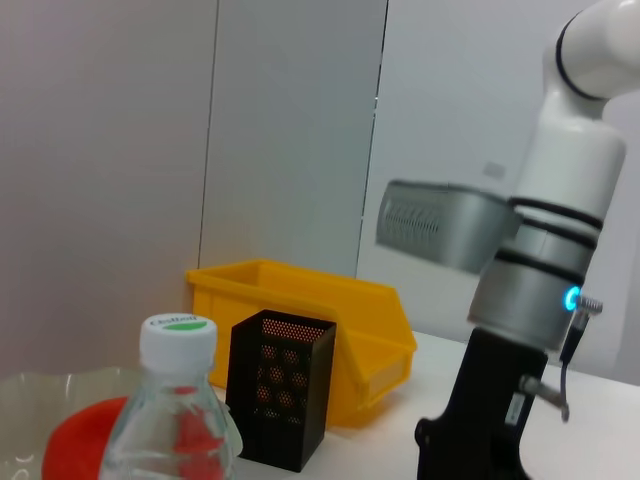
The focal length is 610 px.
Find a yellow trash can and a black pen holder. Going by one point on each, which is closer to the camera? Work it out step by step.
Yellow trash can: at (310, 314), depth ~ 56.8 cm
Black pen holder: at (277, 401), depth ~ 49.5 cm
Comparison: 49.5 < 56.8
Answer: black pen holder
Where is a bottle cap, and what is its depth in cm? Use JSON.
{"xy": [179, 335], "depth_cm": 24.7}
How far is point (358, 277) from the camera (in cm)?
101.6
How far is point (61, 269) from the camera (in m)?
0.51
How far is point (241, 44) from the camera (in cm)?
65.3
